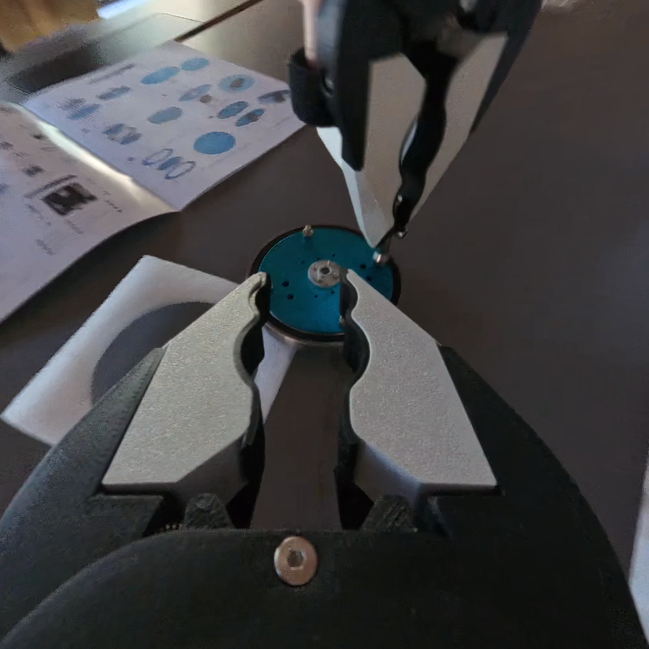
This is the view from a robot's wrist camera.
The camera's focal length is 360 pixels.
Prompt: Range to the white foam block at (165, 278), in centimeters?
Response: About 23cm

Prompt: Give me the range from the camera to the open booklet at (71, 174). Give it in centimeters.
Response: About 29cm

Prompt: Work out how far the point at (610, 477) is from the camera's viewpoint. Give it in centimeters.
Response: About 19cm

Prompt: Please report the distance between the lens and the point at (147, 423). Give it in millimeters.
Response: About 74mm

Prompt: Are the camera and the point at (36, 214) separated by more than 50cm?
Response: No

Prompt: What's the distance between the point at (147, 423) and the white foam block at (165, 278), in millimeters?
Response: About 174mm

